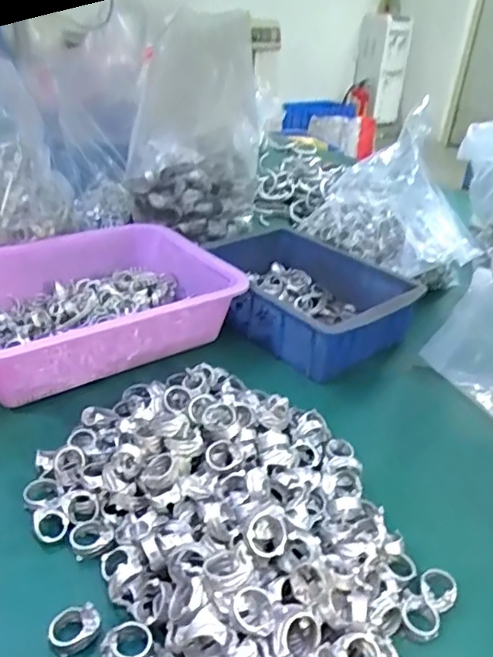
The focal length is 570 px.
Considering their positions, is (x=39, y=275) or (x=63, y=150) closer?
(x=39, y=275)

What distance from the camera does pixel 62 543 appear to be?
40.1cm

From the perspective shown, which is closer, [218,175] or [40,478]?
[40,478]

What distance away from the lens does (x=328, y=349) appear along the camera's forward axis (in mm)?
581

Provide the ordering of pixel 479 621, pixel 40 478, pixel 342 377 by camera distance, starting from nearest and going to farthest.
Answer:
pixel 479 621 < pixel 40 478 < pixel 342 377

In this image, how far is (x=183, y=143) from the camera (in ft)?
2.55

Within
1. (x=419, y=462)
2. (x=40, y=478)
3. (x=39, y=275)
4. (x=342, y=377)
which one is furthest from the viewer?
(x=39, y=275)

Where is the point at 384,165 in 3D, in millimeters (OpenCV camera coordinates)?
(189, -224, 785)

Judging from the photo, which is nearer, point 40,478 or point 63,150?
point 40,478

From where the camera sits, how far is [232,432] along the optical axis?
451 mm

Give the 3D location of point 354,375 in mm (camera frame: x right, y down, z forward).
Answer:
(117, 51, 618)

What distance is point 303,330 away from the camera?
0.59m

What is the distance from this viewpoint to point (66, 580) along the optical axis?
392 mm

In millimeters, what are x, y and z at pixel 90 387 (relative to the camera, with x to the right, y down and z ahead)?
(-155, 59, 567)

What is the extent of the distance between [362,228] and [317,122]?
184.8 cm

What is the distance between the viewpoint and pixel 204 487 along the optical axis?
1.338ft

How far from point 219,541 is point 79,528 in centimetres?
10.6

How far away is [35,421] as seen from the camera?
514 millimetres

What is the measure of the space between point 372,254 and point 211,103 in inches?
12.66

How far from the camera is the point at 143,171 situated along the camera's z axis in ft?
2.51

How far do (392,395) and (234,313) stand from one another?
199 millimetres

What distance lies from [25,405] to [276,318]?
0.881ft

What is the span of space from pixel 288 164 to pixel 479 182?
0.38 metres
